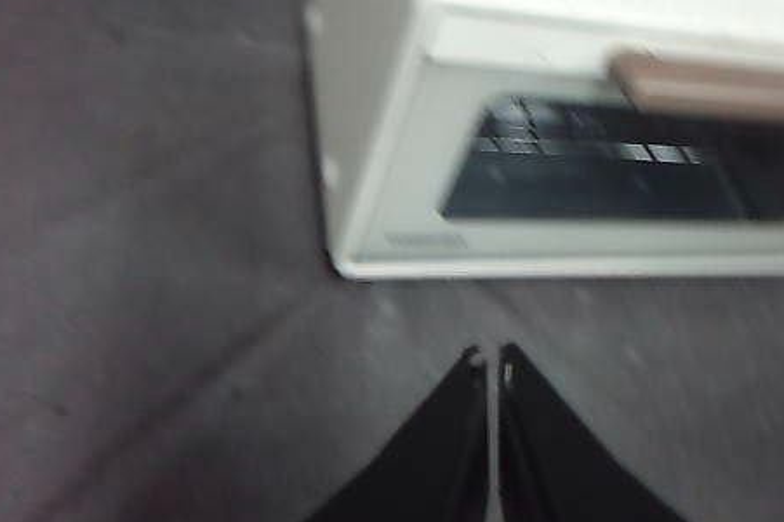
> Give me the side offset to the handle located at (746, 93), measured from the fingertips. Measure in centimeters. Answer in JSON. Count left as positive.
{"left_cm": -10.0}
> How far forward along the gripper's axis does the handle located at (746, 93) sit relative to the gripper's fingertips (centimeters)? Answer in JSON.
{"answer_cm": 19.1}
